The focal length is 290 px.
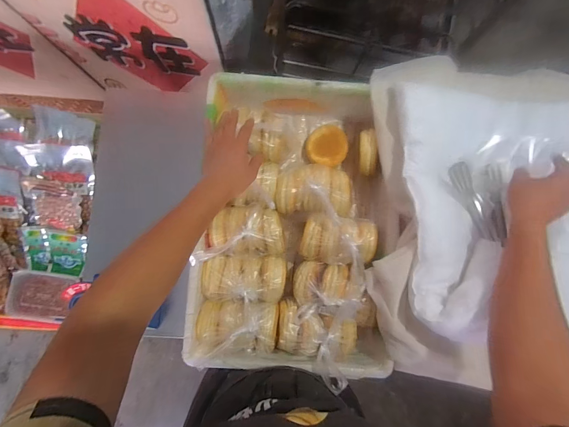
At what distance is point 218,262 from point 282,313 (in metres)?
0.171

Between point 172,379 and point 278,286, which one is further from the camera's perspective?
point 172,379

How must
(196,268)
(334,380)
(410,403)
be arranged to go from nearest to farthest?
(334,380), (196,268), (410,403)

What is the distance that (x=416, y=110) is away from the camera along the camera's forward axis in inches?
22.50

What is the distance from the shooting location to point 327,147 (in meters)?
0.688

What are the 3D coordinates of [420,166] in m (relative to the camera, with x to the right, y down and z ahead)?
(0.256, -0.088, 0.552)

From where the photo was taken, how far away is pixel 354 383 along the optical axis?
1533mm

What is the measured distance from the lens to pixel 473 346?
55.9cm

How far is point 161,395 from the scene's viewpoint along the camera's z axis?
5.003ft

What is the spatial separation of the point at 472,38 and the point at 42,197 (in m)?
1.312

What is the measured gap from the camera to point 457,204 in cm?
54.9

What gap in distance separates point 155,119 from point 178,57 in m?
0.468

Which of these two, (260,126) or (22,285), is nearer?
(260,126)

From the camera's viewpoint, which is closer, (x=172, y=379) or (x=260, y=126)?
(x=260, y=126)

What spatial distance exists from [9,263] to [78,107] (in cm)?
89.5

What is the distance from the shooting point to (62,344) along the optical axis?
293 millimetres

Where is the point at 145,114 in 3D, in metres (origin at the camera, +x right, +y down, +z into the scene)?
(-0.565, -0.405, 1.196)

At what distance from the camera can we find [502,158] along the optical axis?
59.7 centimetres

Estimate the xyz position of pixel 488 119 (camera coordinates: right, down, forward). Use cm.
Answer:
(42.6, -19.6, 61.3)

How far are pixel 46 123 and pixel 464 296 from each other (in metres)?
1.016

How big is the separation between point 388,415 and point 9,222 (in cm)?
170.4

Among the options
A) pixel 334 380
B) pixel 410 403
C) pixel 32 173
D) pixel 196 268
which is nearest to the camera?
pixel 334 380

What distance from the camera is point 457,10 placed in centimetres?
100.7
